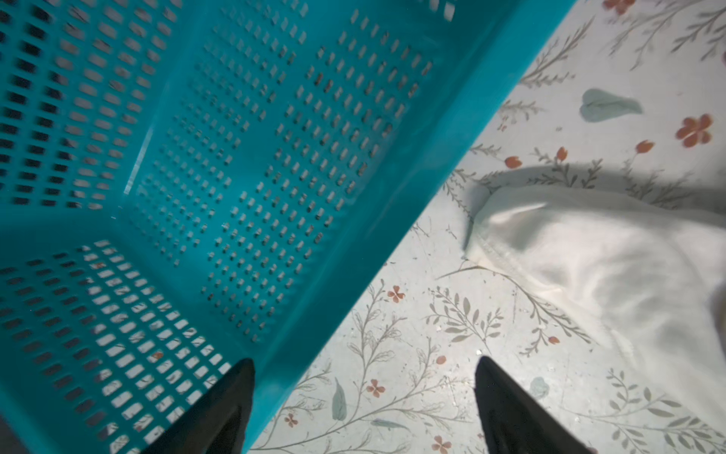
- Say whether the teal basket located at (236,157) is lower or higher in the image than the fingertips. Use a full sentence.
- The teal basket located at (236,157) is higher in the image.
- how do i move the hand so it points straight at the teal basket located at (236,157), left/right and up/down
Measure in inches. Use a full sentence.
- In the wrist camera view, aligning the jaws with the teal basket located at (236,157) takes a move of 4.1 inches to the left and 1.6 inches up.
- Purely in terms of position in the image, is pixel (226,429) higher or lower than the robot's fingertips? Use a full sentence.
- In the image, pixel (226,429) appears lower than the robot's fingertips.
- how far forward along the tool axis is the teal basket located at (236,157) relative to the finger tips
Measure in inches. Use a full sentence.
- The gripper's remaining advance to be level with the teal basket located at (236,157) is 6.1 inches.
